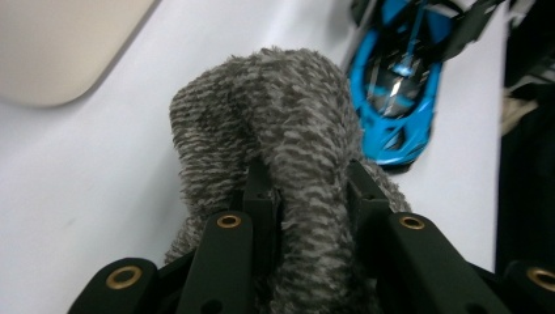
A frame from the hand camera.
What margin of depth does the car seen at (395, 98) have over the sock seen at (262, 111)?
A. 210mm
B. 102mm
Answer:
B.
For the surface at (165, 242) and the surface at (553, 152), which is farther from the camera?
A. the surface at (165, 242)
B. the surface at (553, 152)
Answer:
B.
Estimate the extra distance from the camera to the surface at (464, 209) compared with the surface at (317, 285).
A. 232mm
B. 125mm
Answer:
B.
Is the surface at (532, 181) more distant from the camera than 500mm?
A. No
B. Yes
Answer:
A.
is the surface at (458, 47) behind the surface at (283, 93) depth-wise
A. No
B. Yes
Answer:
B.
I want to know how far the sock seen at (262, 111) is from the car seen at (395, 98).
A. 283mm
B. 597mm
C. 135mm
Answer:
C.
